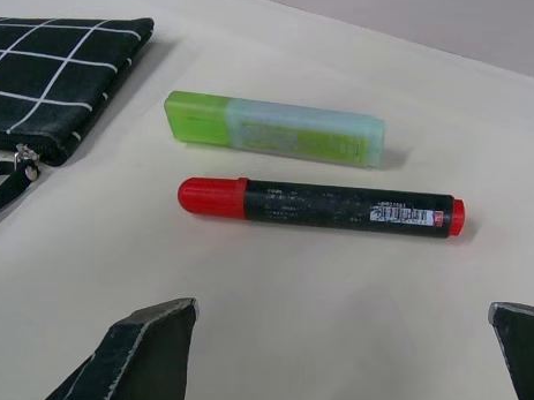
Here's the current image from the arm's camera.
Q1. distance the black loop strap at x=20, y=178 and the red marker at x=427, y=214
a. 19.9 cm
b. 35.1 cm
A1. a

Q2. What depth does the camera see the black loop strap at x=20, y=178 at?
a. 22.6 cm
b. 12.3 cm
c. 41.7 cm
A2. a

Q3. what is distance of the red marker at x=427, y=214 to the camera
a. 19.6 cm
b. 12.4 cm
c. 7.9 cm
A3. a

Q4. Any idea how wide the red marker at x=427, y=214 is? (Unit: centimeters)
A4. 1.7 cm

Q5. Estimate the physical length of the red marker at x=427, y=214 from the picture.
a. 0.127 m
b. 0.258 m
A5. a

